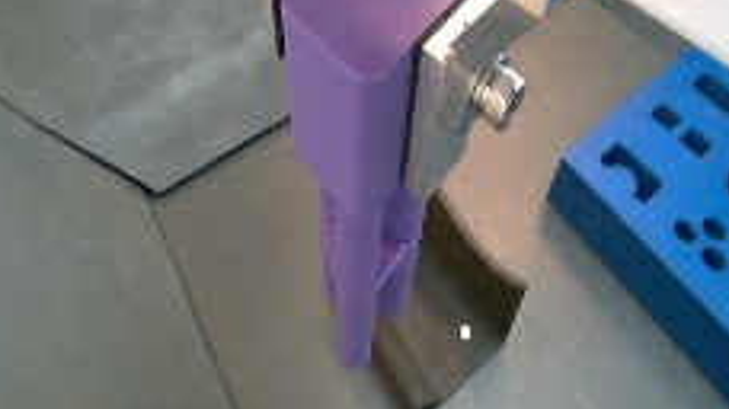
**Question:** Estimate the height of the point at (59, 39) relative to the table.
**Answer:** 0.104m.

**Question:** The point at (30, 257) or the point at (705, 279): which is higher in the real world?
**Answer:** The point at (30, 257).

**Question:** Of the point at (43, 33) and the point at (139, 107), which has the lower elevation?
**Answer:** The point at (139, 107).

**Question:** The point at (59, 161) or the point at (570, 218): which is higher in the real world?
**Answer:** The point at (59, 161).

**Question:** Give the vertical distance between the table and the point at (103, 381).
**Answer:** 0.080m.

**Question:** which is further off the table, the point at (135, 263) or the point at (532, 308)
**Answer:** The point at (135, 263).

